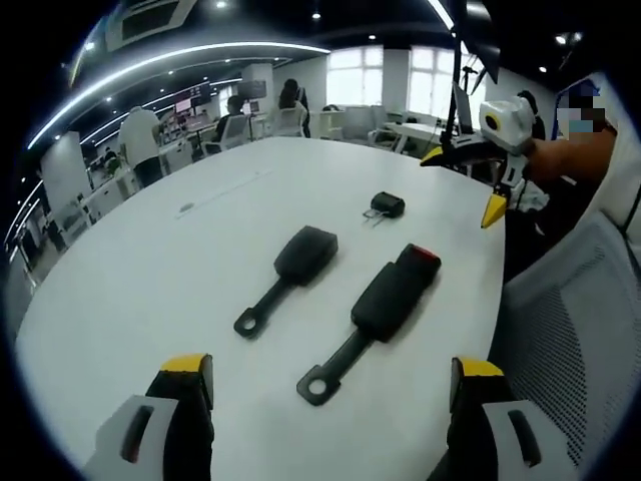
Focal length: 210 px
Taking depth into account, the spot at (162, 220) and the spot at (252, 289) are 33 centimetres apart.
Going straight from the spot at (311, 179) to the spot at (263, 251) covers 26 centimetres.
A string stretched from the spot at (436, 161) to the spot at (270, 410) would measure 37 centimetres.
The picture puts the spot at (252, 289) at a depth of 23 centimetres.
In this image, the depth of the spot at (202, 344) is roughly 17 centimetres.
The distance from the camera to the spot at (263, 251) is 28 centimetres.
